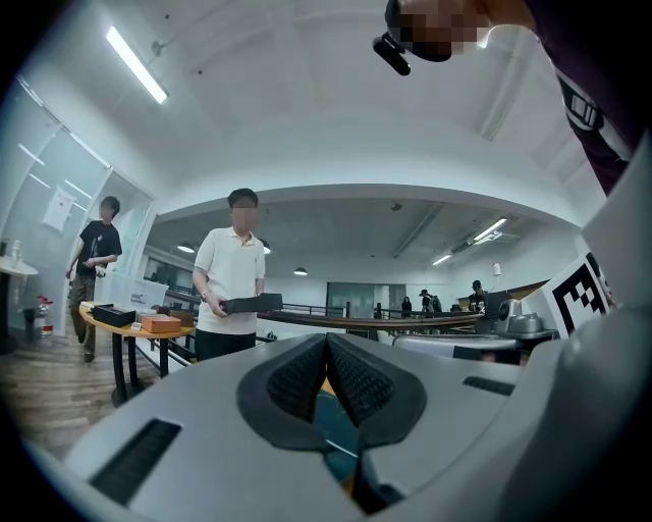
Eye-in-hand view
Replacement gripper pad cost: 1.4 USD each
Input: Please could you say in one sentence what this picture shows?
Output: The picture shows several people in a bright indoor workspace, seen from behind a grey gripper with dark jaws.
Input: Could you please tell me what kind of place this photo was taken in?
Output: It appears to be an indoor workspace with white walls and ceiling, glass partitions and a wood-look floor.
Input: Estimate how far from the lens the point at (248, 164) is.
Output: 6.0 feet.
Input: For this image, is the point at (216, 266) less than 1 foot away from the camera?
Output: Nope.
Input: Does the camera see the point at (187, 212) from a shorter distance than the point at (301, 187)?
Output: Nope.
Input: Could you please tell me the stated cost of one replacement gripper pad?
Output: 1.4 USD
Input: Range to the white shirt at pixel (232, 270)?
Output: 2.9 feet.
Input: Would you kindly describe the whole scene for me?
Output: A wide, fisheye-like view looks past a grey gripper with dark, textured jaws into a bright indoor space. A person in a pale polo shirt stands holding a dark, flat object beside a round table with boxes on it, while another person in dark clothes walks near a glass partition on the left. Someone leans in at the top right, a black and white square marker is visible on the right, and a few more people are in the background.
